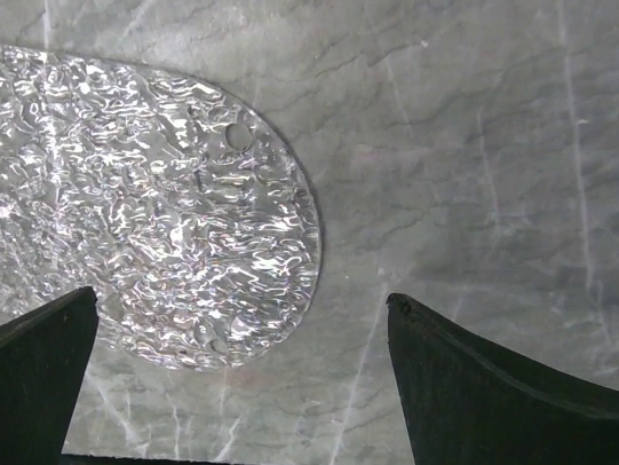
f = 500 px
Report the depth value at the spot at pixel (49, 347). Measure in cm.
11.1 centimetres
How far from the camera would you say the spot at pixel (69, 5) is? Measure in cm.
15.2 centimetres
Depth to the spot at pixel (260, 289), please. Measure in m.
0.182 metres
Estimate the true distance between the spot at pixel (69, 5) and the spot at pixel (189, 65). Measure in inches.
1.8 inches
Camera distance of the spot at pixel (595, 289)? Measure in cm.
15.9 centimetres
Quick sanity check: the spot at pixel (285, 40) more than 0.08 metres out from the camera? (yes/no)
yes
